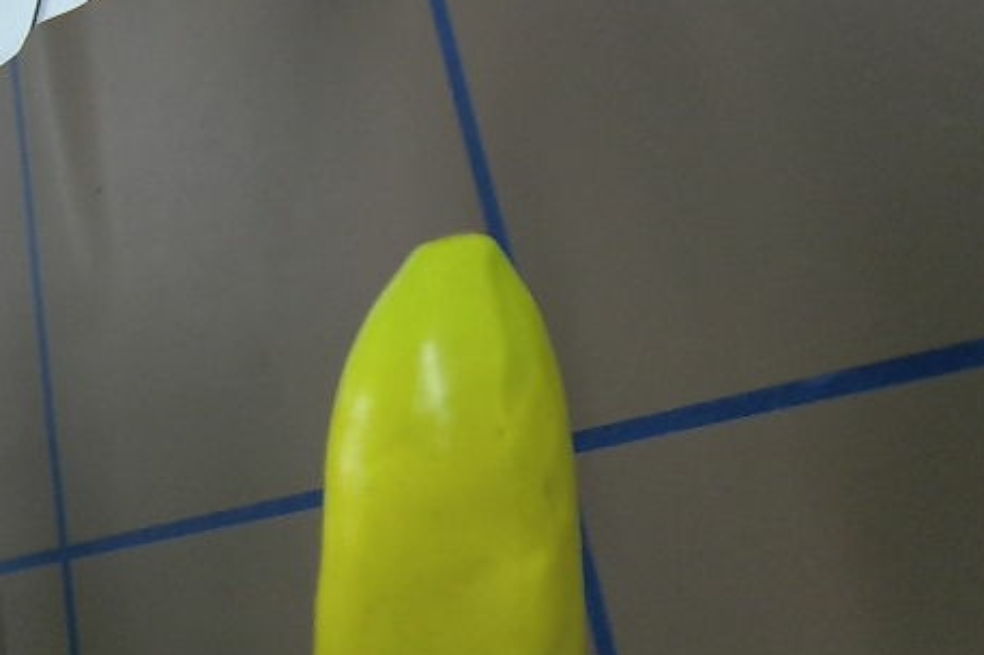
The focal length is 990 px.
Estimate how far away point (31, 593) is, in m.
0.725
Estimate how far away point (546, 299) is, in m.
0.487
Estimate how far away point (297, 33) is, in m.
0.617
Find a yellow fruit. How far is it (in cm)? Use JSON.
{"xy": [452, 623], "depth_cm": 12.9}
